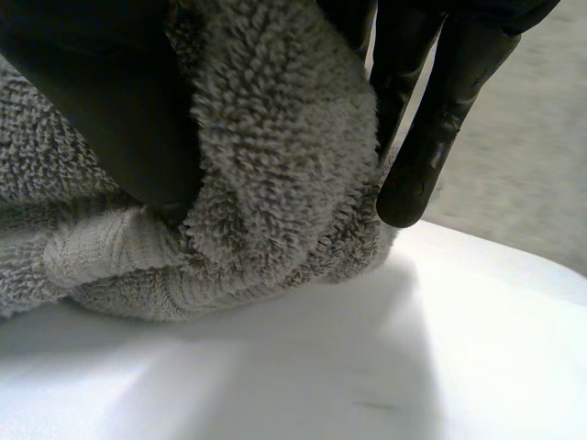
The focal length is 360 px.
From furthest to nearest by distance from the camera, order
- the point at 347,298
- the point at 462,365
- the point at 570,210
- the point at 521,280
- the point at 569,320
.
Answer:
the point at 570,210
the point at 521,280
the point at 569,320
the point at 347,298
the point at 462,365

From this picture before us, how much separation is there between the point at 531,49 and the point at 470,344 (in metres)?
0.393

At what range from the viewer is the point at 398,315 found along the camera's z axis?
8.21 inches

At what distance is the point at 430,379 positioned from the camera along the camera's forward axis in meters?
0.160

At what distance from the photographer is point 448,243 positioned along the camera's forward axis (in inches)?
15.72

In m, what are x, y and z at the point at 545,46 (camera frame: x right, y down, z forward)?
(0.296, -0.198, 0.415)

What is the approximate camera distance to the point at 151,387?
0.120 m

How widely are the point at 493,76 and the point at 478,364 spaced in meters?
0.386

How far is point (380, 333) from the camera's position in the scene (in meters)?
0.186

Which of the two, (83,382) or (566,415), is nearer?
(83,382)

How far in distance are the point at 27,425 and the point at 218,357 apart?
0.061 m

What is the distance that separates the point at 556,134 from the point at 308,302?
0.418 meters

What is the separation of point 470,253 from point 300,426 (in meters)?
0.323

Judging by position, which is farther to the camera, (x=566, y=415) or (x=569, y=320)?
(x=569, y=320)

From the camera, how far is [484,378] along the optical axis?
0.557 ft

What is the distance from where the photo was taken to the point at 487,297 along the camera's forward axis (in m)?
0.272

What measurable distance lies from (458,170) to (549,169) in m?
0.106

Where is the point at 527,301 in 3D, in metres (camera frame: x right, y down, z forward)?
(0.191, 0.068, 0.288)

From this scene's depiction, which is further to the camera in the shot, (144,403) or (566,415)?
(566,415)

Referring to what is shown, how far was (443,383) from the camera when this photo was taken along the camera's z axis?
0.519 feet

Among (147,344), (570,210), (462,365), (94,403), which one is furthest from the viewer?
(570,210)

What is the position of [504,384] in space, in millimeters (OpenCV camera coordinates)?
(102, 79, 169)

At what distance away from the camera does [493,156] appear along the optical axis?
456mm
